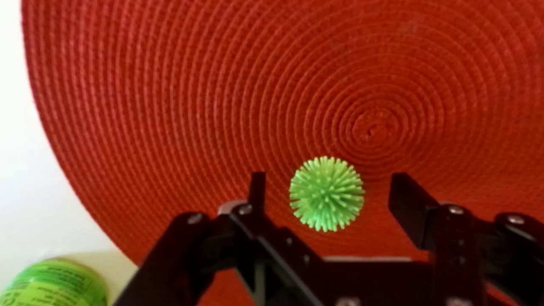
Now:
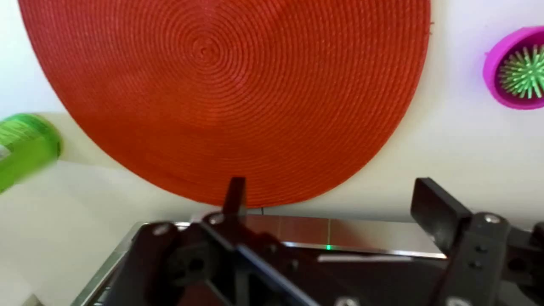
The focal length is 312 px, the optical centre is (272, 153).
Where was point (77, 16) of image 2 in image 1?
[142, 104]
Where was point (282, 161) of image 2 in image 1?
hidden
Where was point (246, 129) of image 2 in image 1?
hidden
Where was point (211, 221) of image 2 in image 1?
on the gripper
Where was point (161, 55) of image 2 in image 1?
[292, 146]
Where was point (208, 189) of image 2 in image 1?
out of view
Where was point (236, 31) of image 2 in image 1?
[438, 91]
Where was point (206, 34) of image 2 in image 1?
[381, 103]
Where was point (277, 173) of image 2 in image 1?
hidden
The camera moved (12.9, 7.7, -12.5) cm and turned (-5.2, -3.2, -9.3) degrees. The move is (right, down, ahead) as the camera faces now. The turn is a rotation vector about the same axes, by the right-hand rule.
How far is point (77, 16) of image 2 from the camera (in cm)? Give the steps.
Same point in image 1: (142, 104)
Lens distortion: small
Without the rotation = (142, 104) rotated by (5.2, 3.2, 9.3) degrees = (171, 57)
Shift in x = 171 - 77 = 94 px
Pixels from centre = 171 - 272 = -101 px
Depth = (focal length * move right - pixels from centre * move ahead) / shift = (312 * 12.9 - (-101) * (-12.5)) / 94 = (4024.8 - 1262.5) / 94 = 2762.3 / 94 = 29.4 cm
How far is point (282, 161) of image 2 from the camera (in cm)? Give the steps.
Same point in image 1: hidden, so can't triangulate
Depth by eye: about 33.1 cm
